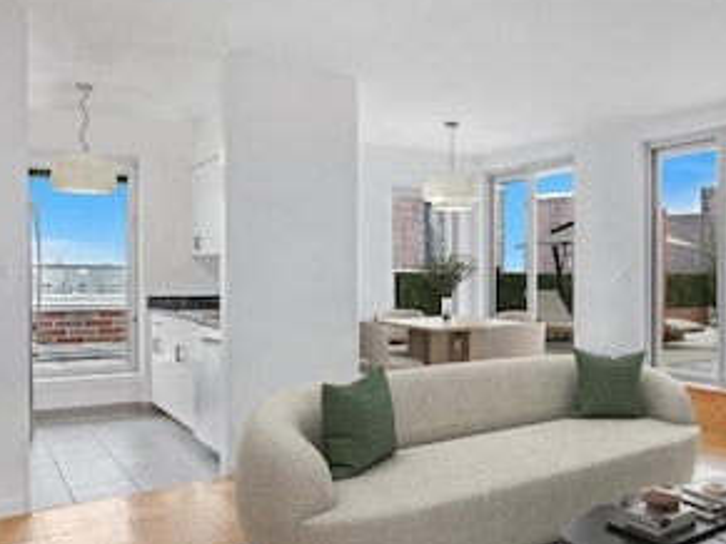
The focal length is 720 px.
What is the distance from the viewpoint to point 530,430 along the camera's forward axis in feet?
12.2

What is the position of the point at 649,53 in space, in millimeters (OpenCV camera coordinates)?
(1779, -1352, 4209)

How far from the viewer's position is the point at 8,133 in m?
4.19

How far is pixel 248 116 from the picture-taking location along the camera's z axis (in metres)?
4.77

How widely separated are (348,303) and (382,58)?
1.63 meters

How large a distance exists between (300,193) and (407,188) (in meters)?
3.26

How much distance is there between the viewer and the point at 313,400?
11.0 ft

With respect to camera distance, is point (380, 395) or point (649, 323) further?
point (649, 323)

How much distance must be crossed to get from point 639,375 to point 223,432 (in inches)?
101

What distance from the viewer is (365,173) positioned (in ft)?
25.7

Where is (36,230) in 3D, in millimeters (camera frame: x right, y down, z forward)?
(-2728, -340, 6989)

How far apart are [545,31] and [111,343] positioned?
5.09 metres

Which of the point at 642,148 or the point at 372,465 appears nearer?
the point at 372,465

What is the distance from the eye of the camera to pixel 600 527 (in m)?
2.47

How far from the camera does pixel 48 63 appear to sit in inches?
205

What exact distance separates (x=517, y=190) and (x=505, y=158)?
40 cm

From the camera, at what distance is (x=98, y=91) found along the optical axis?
591 cm

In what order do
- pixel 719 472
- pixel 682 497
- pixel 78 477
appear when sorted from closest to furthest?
pixel 682 497
pixel 719 472
pixel 78 477

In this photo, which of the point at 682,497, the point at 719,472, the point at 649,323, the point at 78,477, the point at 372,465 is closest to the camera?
the point at 682,497

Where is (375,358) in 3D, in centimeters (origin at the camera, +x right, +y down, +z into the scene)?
(15, 73, 609)

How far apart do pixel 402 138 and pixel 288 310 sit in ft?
10.3

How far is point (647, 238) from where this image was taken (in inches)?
238

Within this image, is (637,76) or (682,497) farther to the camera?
(637,76)
